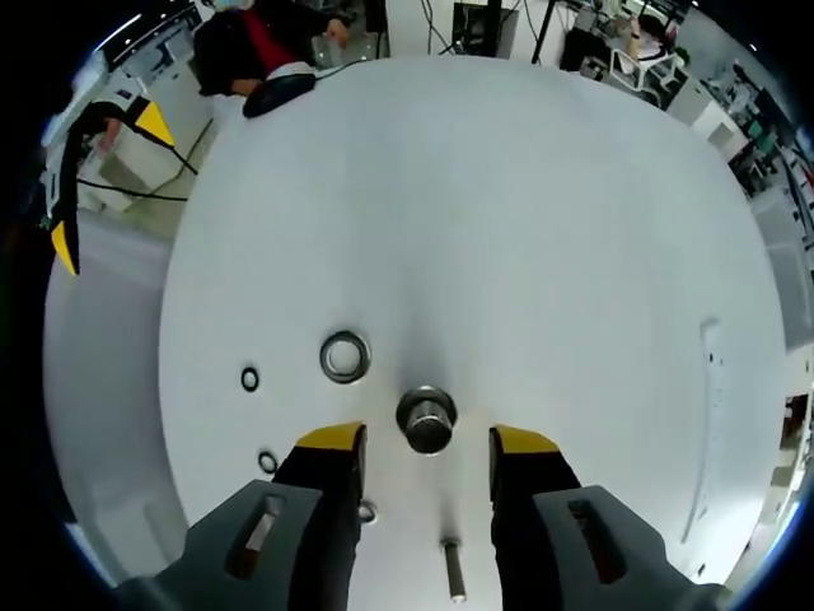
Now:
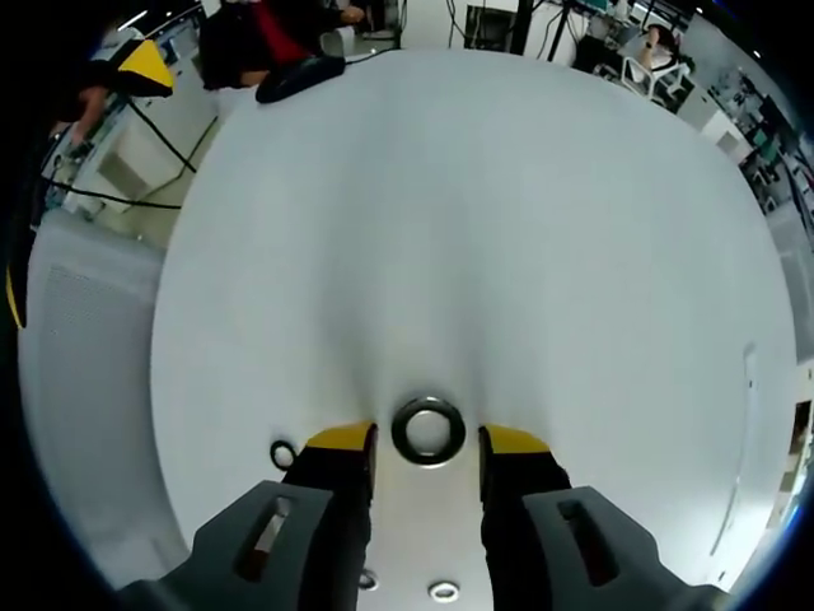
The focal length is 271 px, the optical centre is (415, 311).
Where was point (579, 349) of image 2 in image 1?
[475, 301]
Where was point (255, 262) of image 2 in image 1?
[241, 246]
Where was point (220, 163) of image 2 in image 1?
[216, 171]
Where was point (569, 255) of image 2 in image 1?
[473, 227]
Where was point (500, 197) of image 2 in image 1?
[418, 187]
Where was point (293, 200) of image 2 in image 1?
[269, 200]
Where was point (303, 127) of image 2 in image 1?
[279, 141]
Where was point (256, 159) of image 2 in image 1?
[244, 168]
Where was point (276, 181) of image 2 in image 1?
[258, 186]
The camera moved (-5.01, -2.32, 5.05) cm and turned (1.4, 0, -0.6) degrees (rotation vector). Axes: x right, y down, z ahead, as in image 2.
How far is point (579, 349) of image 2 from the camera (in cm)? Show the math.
Same point in image 1: (475, 301)
Lens distortion: too large to triangulate
Estimated depth ≈ 12.9 cm
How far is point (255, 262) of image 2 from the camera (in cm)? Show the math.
Same point in image 1: (241, 246)
Lens distortion: too large to triangulate
Estimated depth ≈ 14.9 cm
